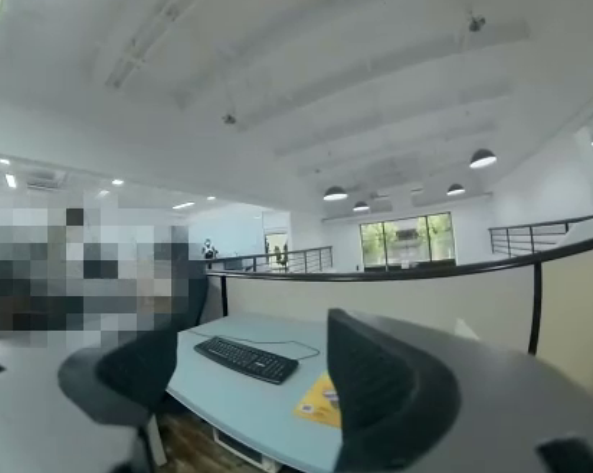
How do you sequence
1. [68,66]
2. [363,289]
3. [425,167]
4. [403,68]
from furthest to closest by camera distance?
[425,167] > [403,68] > [68,66] > [363,289]

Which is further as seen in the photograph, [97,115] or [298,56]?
[298,56]

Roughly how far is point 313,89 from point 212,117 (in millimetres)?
2002

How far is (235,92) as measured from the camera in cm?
301.4

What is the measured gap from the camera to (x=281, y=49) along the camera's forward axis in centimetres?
229.5

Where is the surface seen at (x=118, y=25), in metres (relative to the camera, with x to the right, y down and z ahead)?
(-1.772, -2.206, 1.100)

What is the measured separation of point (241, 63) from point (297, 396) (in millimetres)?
3411

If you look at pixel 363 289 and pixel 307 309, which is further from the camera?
pixel 307 309

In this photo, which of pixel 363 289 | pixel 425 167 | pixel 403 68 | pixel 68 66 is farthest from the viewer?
pixel 425 167

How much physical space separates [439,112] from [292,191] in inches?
166.21

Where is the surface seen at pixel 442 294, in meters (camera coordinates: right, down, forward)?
(0.695, 0.284, 0.975)

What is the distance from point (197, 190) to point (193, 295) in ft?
8.626

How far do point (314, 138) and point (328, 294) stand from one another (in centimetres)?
462.6

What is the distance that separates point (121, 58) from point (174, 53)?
2.309 feet

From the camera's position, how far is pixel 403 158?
610.5 cm

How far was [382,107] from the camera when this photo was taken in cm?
398.4

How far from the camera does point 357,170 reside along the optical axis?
263.57 inches

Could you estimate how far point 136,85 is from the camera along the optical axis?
212.8 centimetres

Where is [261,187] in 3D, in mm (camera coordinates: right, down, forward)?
(-828, -1173, 5049)

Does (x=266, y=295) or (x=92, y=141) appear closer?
(x=266, y=295)

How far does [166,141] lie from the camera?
2834 millimetres

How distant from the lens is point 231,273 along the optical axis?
61.33 inches

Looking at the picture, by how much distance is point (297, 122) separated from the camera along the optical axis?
4316 mm
